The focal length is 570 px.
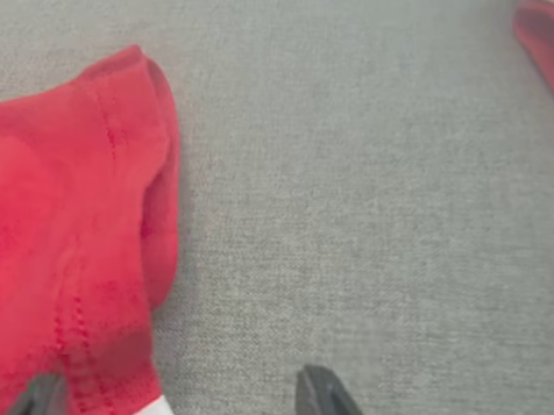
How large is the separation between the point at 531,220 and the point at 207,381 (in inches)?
3.46

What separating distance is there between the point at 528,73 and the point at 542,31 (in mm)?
17

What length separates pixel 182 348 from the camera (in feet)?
0.436

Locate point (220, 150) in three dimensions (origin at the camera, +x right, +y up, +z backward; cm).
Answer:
(-1.8, 1.7, -18.4)

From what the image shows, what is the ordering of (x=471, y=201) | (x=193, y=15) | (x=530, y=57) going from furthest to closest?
1. (x=193, y=15)
2. (x=530, y=57)
3. (x=471, y=201)

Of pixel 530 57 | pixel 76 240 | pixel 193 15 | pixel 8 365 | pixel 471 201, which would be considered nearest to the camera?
pixel 8 365

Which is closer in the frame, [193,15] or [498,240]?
[498,240]

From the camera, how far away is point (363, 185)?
0.548 feet

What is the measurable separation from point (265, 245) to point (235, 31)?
119 millimetres

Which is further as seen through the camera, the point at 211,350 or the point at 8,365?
the point at 211,350

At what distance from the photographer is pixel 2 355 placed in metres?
0.109

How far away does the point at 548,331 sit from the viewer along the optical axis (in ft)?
0.430

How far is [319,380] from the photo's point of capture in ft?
0.325

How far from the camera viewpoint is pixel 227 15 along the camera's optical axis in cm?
25.7

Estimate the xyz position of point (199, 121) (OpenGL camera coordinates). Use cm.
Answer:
(-2.6, 2.8, -19.6)

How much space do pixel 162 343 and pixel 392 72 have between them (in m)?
0.121

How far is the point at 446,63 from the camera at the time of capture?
20.6 centimetres

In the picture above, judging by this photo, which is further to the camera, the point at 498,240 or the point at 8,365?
the point at 498,240

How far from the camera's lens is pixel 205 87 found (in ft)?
0.697

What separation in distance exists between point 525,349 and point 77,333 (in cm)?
9.5

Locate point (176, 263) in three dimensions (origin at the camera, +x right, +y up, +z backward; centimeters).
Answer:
(-2.5, -1.3, -14.1)

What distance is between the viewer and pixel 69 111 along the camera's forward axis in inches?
7.02
